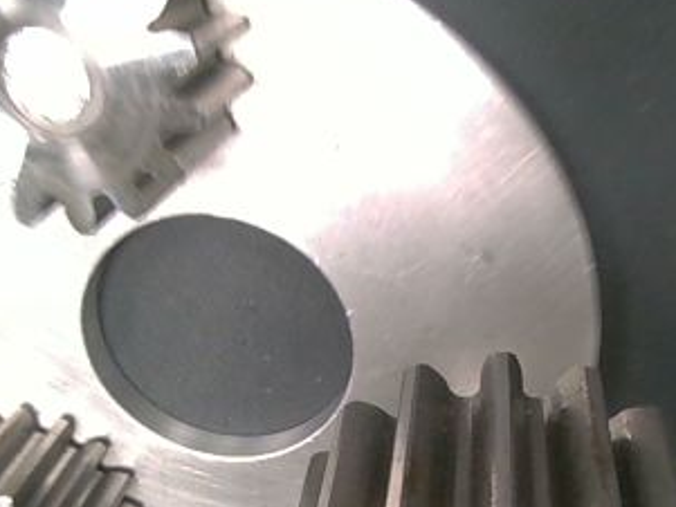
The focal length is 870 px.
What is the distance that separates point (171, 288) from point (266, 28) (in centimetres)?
5.5

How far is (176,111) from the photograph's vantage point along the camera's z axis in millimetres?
123

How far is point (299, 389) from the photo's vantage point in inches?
6.81

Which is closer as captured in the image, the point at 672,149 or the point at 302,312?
the point at 672,149

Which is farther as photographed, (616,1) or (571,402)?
(616,1)

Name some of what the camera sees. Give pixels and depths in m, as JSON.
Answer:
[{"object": "plate", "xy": [412, 187], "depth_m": 0.148}]

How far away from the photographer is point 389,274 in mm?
155

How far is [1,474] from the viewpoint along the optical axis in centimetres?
16.5

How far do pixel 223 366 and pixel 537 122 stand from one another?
78mm

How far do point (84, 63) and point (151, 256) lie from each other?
2.07 inches

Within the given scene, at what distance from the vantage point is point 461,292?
0.154m

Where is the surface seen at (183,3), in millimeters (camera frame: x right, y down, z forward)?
(-21, -34, 126)

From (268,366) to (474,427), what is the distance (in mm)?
88

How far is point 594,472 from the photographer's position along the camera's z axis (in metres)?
0.079

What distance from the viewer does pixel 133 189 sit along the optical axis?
0.128 m

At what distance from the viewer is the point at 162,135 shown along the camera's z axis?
12.5 cm

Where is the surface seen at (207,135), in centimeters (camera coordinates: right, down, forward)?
(-2.0, -1.8, 13.8)

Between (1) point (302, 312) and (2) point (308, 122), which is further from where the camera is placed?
(1) point (302, 312)
